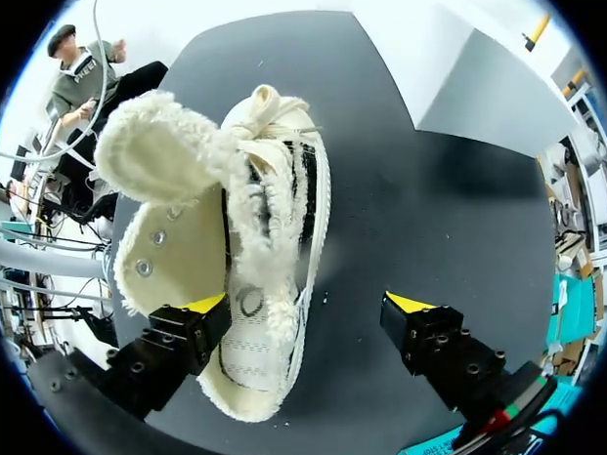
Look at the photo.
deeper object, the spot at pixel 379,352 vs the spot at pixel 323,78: spot at pixel 323,78
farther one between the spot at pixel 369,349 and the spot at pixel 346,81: spot at pixel 346,81
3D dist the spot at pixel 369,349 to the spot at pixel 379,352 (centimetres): 1.1
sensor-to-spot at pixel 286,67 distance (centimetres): 21.2
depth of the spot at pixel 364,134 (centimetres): 18.4
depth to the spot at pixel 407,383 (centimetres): 13.5
